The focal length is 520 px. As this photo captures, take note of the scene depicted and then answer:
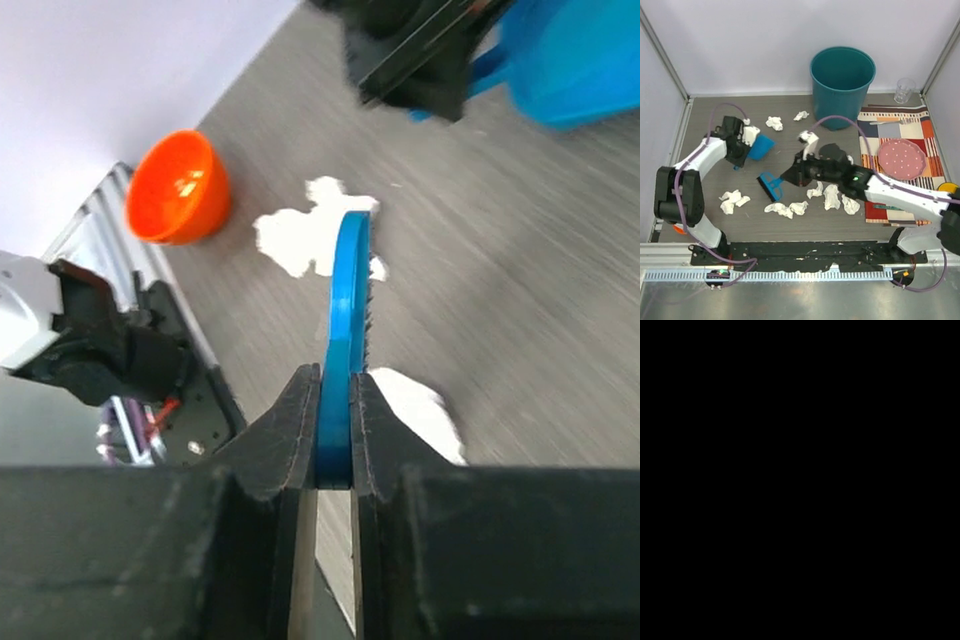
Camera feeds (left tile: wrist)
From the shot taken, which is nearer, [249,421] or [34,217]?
[249,421]

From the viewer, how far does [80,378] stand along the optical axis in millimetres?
387

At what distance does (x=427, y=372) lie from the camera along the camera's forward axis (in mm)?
350

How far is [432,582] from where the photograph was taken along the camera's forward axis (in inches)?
1.26

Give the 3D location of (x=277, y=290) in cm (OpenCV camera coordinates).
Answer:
(-3.5, -2.6, 44.9)

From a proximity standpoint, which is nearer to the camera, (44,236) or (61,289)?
(61,289)

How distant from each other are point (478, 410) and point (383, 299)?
10.9cm

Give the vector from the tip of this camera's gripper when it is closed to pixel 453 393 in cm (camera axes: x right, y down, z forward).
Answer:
(8.2, 3.0, 18.7)

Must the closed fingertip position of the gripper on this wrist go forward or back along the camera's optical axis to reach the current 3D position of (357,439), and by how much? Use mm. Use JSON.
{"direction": "back", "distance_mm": 56}

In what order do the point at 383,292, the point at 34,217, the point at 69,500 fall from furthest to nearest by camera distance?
the point at 34,217, the point at 383,292, the point at 69,500

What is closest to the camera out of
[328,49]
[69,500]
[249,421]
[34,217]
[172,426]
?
[69,500]

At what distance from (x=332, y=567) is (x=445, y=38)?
326mm

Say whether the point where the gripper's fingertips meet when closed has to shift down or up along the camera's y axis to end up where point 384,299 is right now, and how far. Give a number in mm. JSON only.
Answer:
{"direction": "up", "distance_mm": 33}

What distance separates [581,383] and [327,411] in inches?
8.93

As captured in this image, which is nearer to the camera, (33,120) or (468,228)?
(468,228)

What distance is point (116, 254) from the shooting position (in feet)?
1.977

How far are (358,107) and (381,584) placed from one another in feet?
1.474

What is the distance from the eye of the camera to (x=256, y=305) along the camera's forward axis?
45.7 centimetres

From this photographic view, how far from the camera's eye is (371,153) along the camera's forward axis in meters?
0.431

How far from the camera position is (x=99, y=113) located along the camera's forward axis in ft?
1.992

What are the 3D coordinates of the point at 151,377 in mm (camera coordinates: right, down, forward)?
(-139, 48, 440)

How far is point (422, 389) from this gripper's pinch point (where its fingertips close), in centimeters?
20.1

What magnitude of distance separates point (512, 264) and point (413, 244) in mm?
76

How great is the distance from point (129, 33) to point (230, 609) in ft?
2.101

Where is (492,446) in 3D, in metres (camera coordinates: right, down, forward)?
(0.106, 0.077, 0.313)

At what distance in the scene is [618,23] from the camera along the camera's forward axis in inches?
10.78

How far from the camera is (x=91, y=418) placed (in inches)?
21.60
